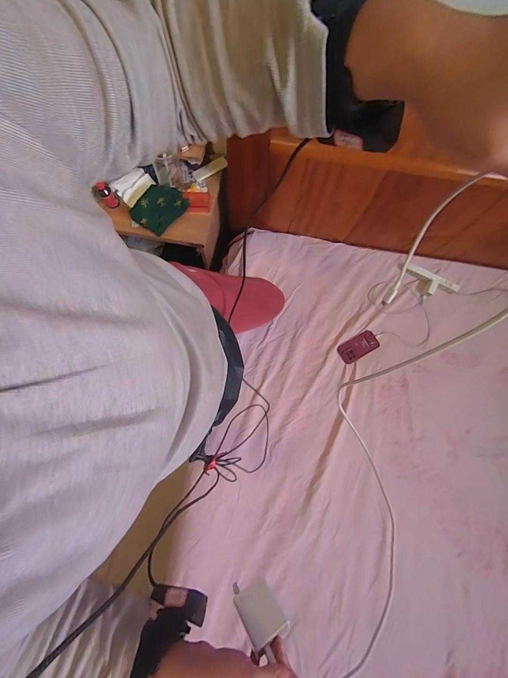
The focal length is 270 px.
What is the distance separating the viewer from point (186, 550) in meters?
0.875

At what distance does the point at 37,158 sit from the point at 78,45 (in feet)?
0.293

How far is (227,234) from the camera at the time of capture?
1.168m

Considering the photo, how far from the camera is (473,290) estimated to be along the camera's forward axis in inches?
44.03

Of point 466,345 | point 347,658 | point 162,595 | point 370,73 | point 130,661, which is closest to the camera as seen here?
point 370,73

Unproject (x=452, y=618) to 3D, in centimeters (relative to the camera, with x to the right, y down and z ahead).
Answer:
(60.4, 85.2, 86.8)

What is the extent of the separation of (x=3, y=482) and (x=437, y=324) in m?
1.292

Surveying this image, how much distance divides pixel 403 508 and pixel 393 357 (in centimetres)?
51.1

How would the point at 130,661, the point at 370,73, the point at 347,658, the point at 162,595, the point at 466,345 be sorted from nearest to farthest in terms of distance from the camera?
the point at 370,73 < the point at 130,661 < the point at 162,595 < the point at 347,658 < the point at 466,345

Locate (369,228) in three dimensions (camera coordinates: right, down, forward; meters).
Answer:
(0.430, -0.414, 1.024)

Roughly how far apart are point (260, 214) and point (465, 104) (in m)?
0.930

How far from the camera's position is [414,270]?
3.609 ft

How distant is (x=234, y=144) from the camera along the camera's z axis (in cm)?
81.8

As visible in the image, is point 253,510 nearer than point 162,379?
No

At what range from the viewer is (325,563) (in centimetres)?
88.3

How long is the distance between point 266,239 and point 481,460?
1.100 metres

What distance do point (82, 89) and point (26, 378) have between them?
18.9cm

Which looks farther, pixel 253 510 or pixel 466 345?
pixel 466 345

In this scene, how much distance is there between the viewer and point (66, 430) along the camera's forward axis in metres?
0.168

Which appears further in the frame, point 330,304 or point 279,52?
point 330,304

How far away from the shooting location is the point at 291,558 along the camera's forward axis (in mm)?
897

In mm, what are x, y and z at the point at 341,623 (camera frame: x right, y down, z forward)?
(262, 857, 842)

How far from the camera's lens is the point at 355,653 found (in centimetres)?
80.4
